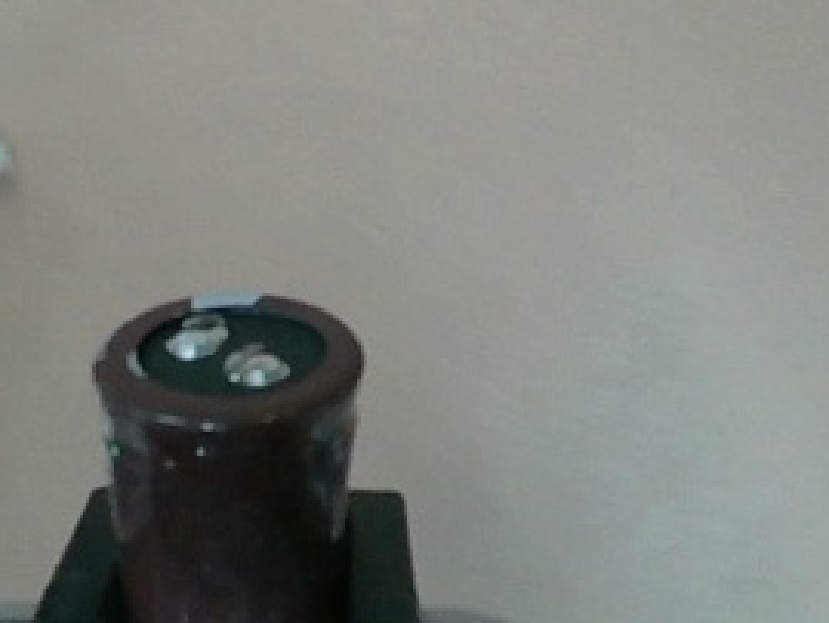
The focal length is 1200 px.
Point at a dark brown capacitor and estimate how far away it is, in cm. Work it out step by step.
Location: (223, 581)
Edges: (121, 581), (346, 581)
Span in pixels = 346 − 121 = 225 px
Physical span ≈ 2.6 cm
Distance from the camera = focal length × physical span ÷ span in pixels = 1200 × 2.6 ÷ 225 = 13.9 cm
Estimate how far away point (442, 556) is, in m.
0.36
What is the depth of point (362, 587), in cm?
13.4
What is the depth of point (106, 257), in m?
0.35
